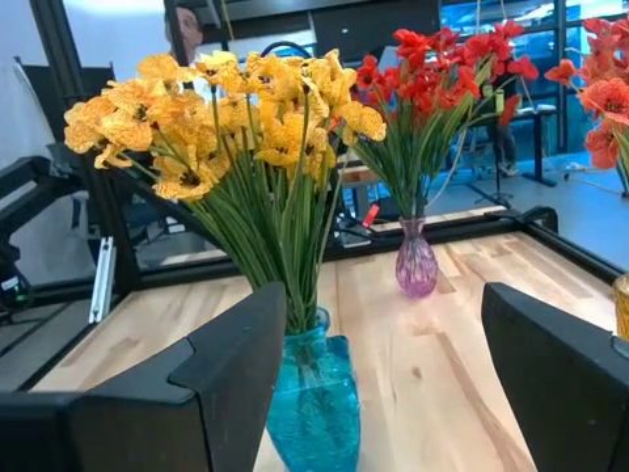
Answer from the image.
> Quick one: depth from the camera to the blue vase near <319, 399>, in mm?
About 289 millimetres from the camera.
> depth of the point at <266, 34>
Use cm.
It's 478.0 centimetres away.
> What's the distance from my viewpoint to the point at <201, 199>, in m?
It's roughly 0.239 metres from the lens.
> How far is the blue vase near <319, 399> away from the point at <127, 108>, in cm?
They're about 20.9 centimetres apart.
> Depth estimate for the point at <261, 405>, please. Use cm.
8.8 centimetres or so.
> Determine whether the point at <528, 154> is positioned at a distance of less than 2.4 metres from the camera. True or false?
false
